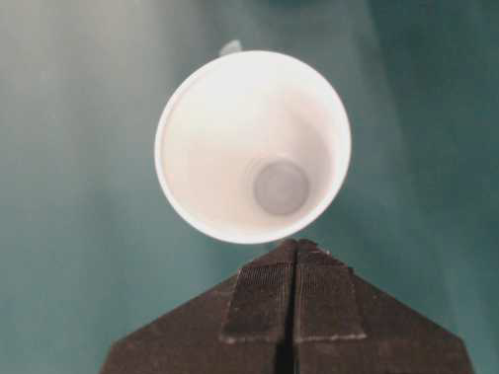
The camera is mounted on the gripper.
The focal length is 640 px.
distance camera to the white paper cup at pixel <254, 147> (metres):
0.32
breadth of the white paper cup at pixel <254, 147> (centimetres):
8
